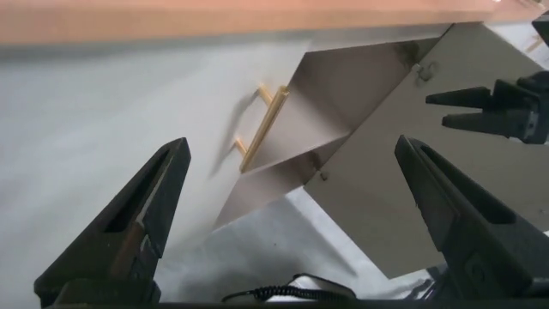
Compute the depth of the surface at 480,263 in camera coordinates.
7.9 centimetres

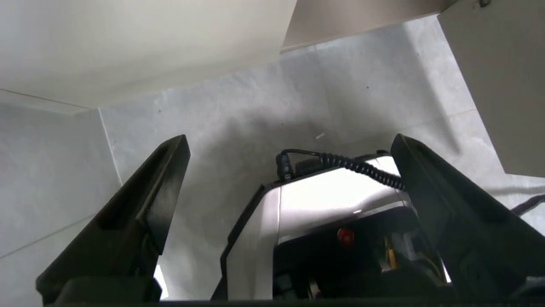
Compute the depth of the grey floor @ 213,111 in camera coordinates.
65.6 centimetres

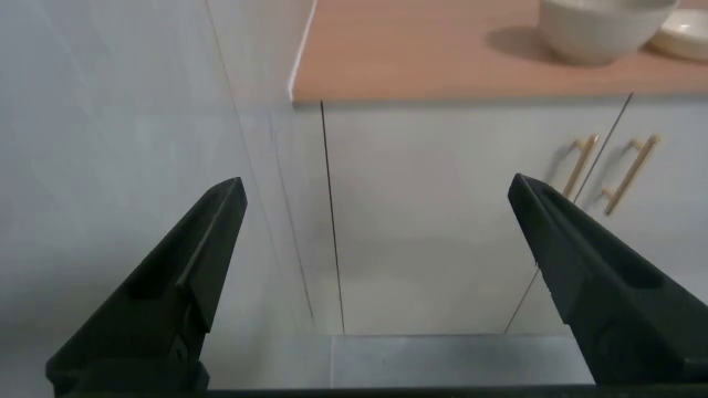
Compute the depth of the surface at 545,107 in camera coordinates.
41.7 centimetres

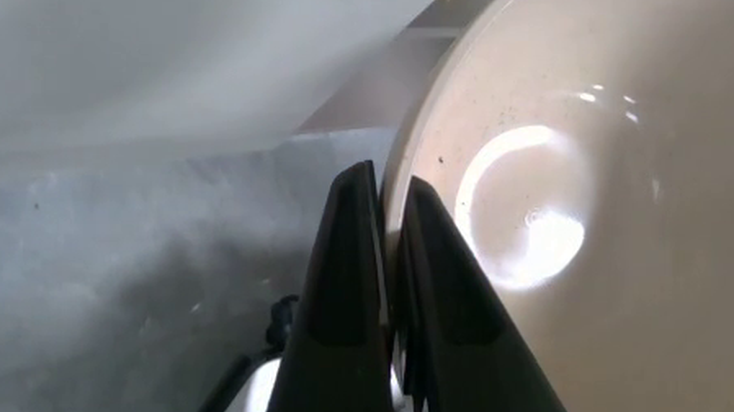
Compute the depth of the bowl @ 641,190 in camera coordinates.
18.3 centimetres

